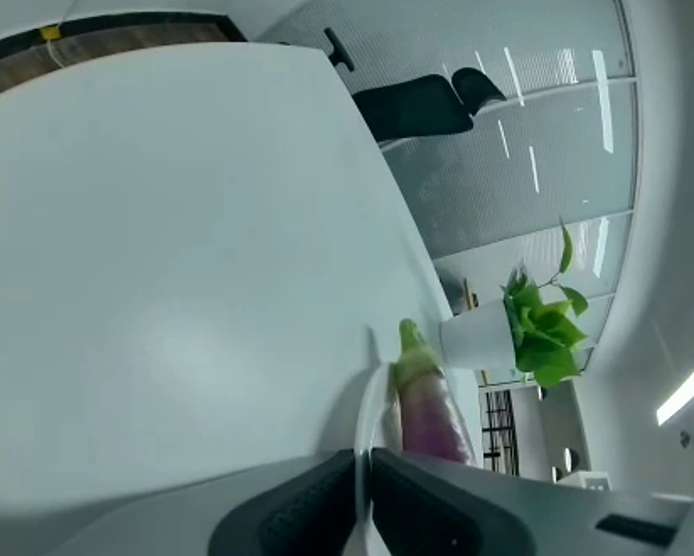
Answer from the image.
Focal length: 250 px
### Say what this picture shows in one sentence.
A gripper is at a white plate beside an eggplant and a potted plant on a white table, with a dark chair and glass panels behind.

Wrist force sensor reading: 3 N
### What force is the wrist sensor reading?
The wrist force sensor reads 3 N.

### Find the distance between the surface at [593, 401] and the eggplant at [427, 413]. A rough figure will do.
4.7 m

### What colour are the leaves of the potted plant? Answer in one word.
Green

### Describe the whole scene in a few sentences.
The view is turned sideways and shows a large white tabletop in an office-like room. Near the dark gripper fingers are a white plate and a purple eggplant with a green top, with a leafy plant in a white pot close by. A black office chair and glass partitions are in the background.

